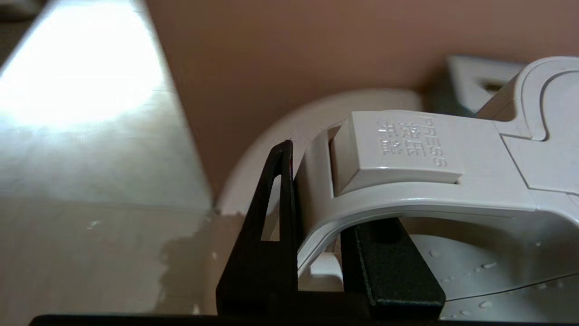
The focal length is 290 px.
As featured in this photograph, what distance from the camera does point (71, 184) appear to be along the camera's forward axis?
1.269 meters

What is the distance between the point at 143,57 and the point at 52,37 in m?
0.513

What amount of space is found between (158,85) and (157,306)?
3.484 ft

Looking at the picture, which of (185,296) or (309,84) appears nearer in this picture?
(309,84)

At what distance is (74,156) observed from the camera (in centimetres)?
132.7

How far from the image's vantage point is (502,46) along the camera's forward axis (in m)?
0.454

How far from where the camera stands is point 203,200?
1.280m

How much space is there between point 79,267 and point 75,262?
2.8 cm

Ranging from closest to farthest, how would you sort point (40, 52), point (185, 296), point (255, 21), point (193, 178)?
point (255, 21), point (185, 296), point (193, 178), point (40, 52)

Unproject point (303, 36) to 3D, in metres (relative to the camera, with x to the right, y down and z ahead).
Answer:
(0.024, -0.203, 0.463)

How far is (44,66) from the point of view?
1.529 meters

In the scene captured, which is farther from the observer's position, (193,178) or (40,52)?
(40,52)

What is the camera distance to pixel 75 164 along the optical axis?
131.2 cm

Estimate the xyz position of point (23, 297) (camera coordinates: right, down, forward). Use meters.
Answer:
(-0.951, 0.472, 1.063)

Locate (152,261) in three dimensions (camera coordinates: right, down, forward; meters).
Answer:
(-0.527, 0.371, 1.145)

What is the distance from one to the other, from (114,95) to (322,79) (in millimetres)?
1343

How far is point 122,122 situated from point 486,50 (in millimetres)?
1466

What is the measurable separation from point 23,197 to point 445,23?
159.7 centimetres

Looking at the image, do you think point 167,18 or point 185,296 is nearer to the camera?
point 167,18

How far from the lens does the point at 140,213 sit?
123.0 centimetres

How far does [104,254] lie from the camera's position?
114.6 cm

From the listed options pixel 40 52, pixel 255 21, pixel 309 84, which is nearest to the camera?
pixel 255 21

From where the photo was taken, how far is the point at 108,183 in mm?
1283
